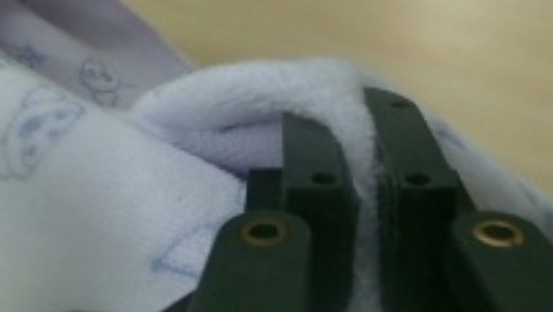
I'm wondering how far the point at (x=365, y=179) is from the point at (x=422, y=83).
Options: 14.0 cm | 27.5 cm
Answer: 27.5 cm
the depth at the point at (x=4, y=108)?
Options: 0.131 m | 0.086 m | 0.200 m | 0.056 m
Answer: 0.131 m
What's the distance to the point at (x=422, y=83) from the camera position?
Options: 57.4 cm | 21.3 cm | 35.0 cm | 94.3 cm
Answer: 35.0 cm
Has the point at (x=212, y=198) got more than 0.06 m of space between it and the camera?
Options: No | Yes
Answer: Yes
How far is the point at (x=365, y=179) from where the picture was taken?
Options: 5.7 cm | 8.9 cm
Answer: 8.9 cm
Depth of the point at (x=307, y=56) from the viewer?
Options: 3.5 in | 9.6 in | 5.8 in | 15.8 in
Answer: 15.8 in
